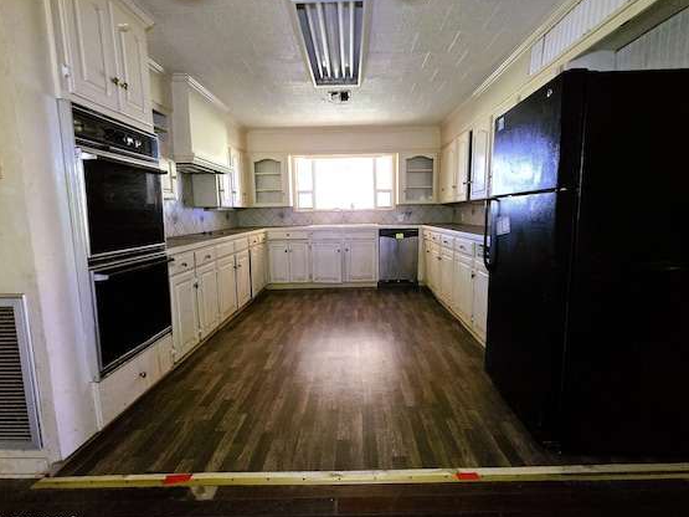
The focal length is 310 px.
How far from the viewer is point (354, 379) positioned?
7.28ft

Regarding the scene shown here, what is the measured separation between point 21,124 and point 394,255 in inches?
164

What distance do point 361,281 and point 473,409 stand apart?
3.19 m

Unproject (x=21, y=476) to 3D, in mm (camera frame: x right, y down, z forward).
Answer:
(-1460, 987, 1484)

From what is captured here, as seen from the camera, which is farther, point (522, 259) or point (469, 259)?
point (469, 259)

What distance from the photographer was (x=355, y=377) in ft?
7.39

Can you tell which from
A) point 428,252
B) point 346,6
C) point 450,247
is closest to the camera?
point 346,6

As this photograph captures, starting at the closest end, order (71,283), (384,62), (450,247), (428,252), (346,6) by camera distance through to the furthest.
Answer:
(71,283) → (346,6) → (384,62) → (450,247) → (428,252)

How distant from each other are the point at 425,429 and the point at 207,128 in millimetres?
3528

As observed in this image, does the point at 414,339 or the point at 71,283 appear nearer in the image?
the point at 71,283

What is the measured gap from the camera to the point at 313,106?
395cm

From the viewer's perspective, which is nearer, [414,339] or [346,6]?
[346,6]

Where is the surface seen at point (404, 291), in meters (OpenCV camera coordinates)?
(0.91, 0.49, 4.69)

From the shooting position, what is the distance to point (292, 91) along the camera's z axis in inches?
135

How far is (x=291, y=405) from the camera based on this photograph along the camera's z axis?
76.3 inches

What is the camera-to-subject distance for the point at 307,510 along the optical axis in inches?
49.5

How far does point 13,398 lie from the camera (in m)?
1.45

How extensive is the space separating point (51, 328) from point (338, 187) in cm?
446

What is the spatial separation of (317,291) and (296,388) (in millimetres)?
2726

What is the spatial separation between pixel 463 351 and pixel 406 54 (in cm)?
257

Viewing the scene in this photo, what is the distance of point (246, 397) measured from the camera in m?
2.05

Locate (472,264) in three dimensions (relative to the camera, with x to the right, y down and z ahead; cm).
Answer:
(119, 5, 286)

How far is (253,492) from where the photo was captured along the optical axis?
1341 millimetres
